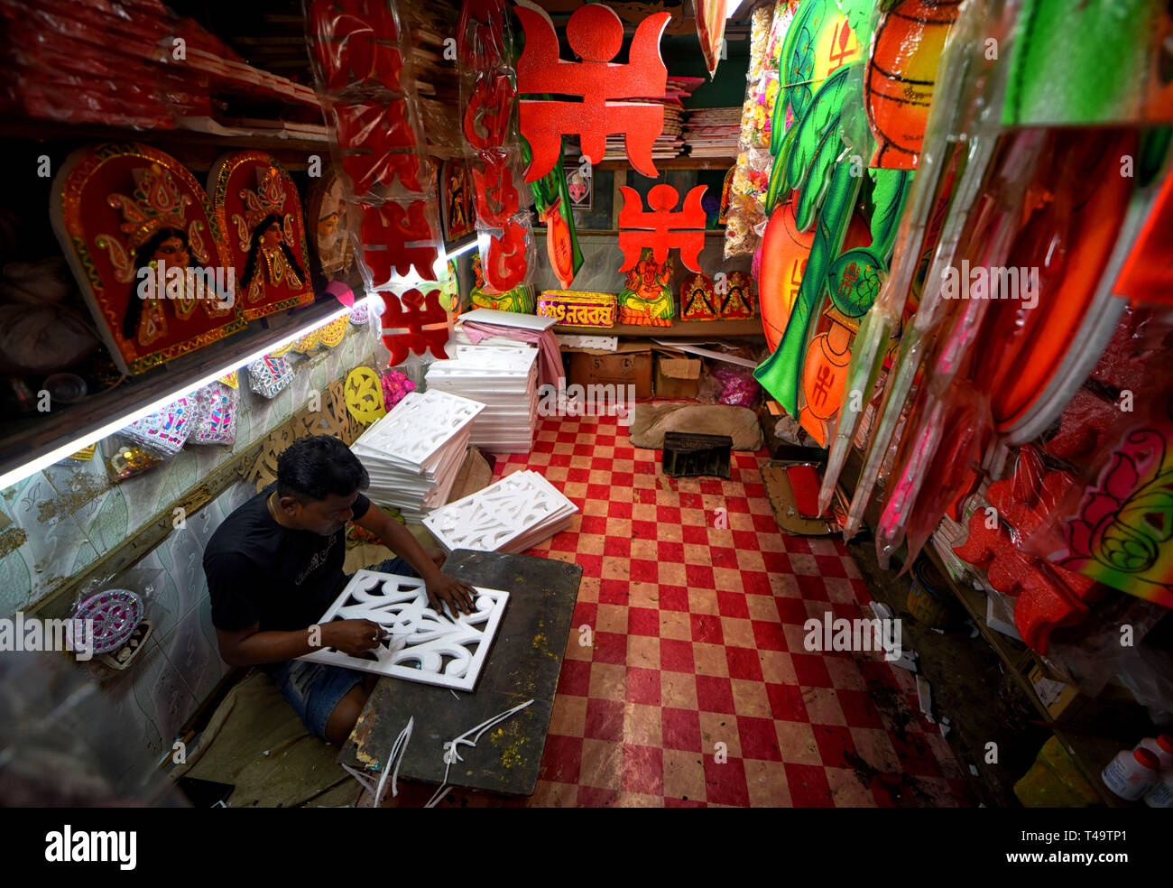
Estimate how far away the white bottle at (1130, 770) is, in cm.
146.8
